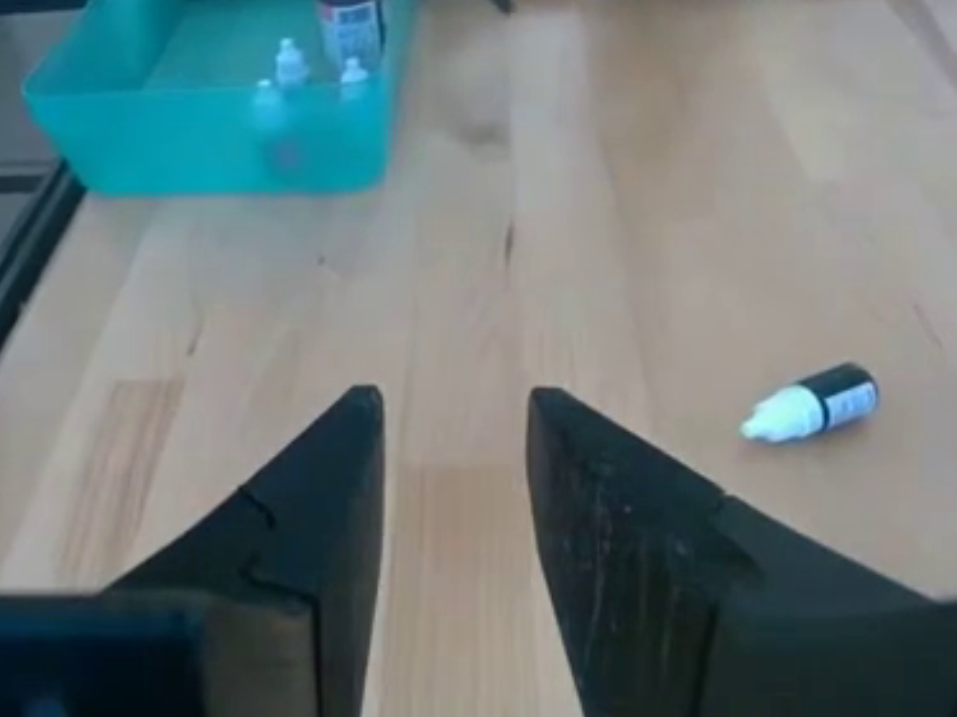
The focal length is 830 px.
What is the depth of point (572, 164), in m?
0.429
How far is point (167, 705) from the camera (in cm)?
3.4
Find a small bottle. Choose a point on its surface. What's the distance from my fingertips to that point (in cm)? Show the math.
Where the fingertips would meet: at (462, 432), depth ≈ 10.9 cm
Small bottle: at (815, 404), depth ≈ 28.9 cm
Ahead = object depth − fingertip depth = 28.9 − 10.9 = 18.0 cm
Right of the fingertips ≈ 14.2 cm
Down from the fingertips ≈ 2.1 cm
Straight-line distance = √(ahead² + right² + down²) = √(18.0² + 14.2² + 2.1²) = 23.0 cm
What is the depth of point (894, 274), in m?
0.350
